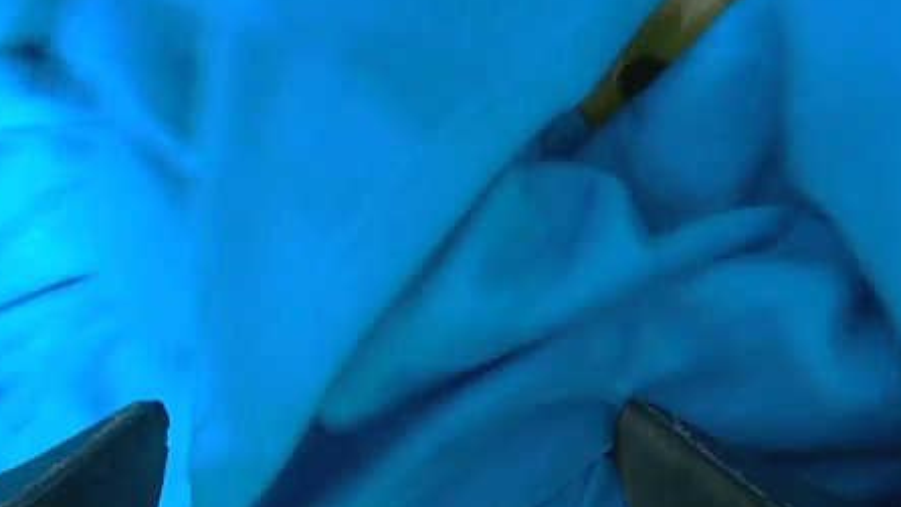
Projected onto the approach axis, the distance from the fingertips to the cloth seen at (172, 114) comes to 38 millimetres.
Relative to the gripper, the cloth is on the left.
